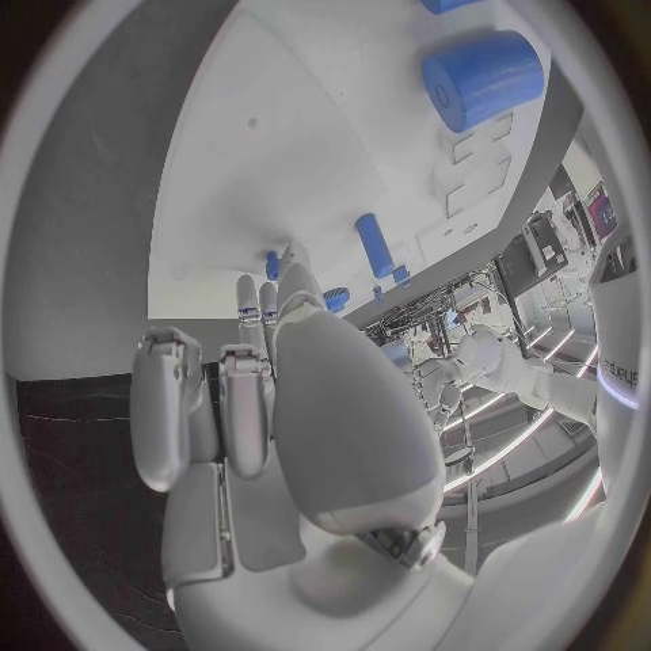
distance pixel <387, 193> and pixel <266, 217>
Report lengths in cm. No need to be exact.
approximately 9 cm
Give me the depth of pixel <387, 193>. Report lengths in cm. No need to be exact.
approximately 12 cm
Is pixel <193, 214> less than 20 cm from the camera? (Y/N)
Y
